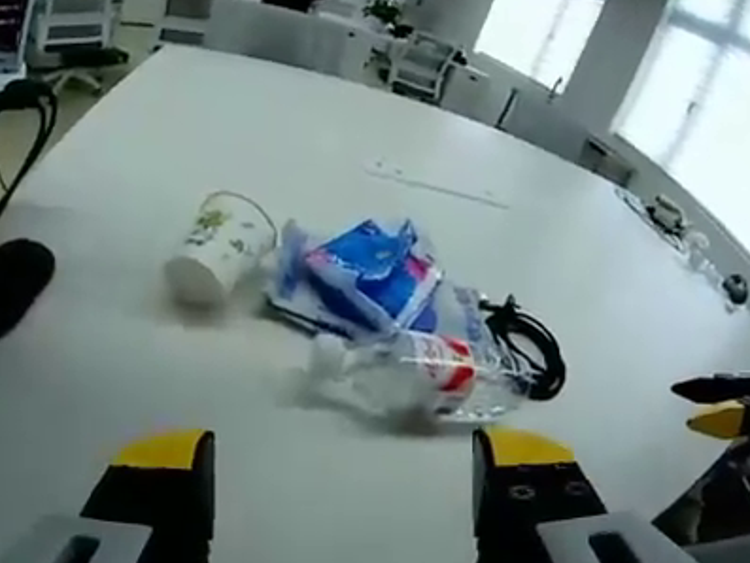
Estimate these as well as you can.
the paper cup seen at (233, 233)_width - 5 centimeters.
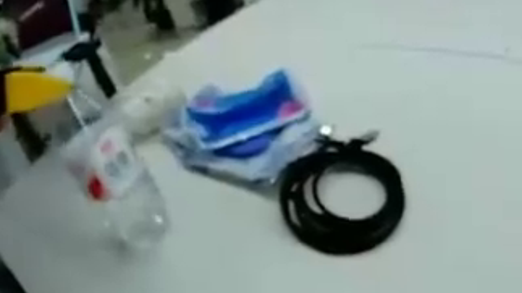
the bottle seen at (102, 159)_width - 5 centimeters.
